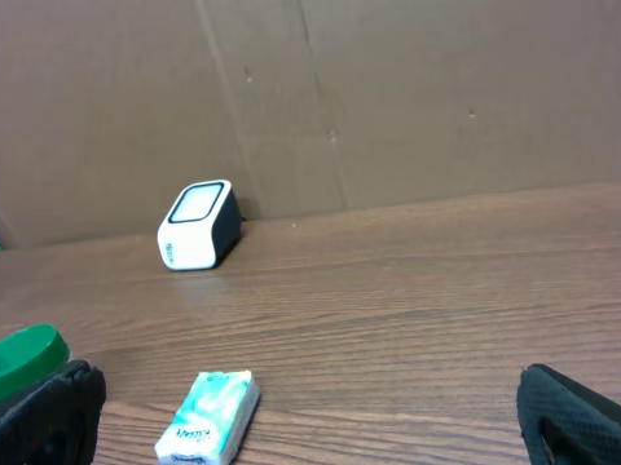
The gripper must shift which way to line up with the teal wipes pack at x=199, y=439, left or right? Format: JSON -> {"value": "left"}
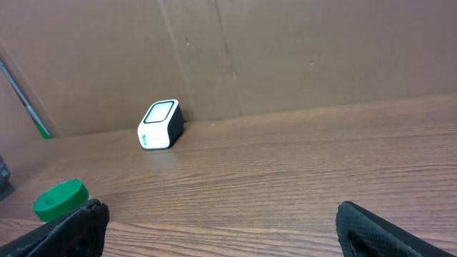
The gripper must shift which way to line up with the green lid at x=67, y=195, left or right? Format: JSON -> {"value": "left"}
